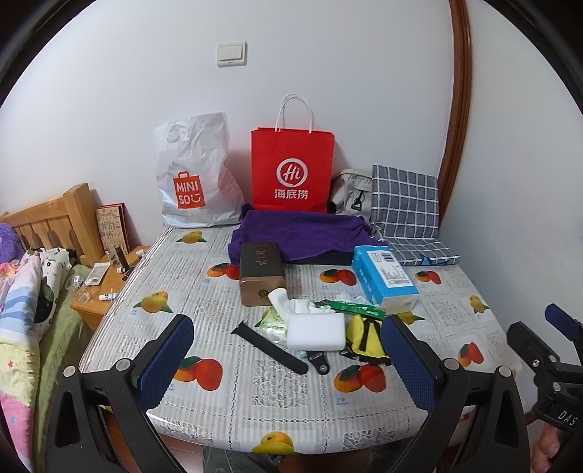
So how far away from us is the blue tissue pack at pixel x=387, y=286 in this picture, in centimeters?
About 37.7 centimeters
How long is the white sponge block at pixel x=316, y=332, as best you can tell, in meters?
About 0.080 meters
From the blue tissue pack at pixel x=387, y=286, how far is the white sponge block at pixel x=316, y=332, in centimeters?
About 17.2 centimeters
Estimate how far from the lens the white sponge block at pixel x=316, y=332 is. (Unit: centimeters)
About 29.2 centimeters
